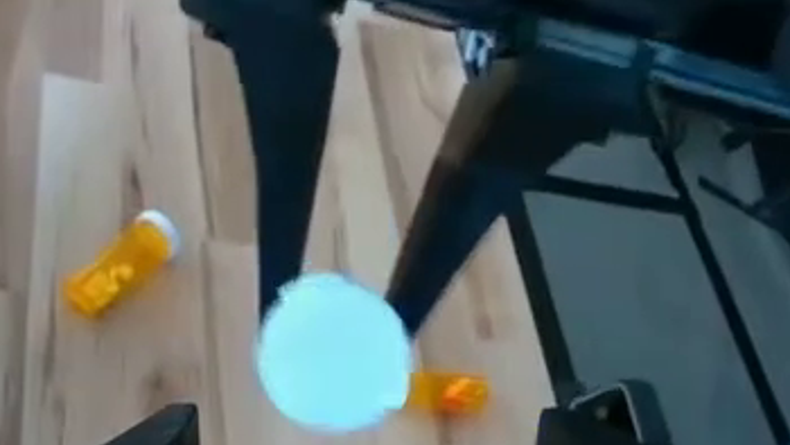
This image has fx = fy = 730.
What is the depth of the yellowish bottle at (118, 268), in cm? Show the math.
Actual span ≈ 6.5 cm
Edges: (73, 308), (170, 224)
Span in the image = √((170 - 73)² + (308 - 224)²) = 128 px
Depth = focal length × actual span / span in the image = 730 × 6.5 / 128 = 37.1 cm
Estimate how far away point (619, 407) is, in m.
0.42
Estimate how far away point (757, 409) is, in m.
1.84
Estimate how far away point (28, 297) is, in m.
0.36
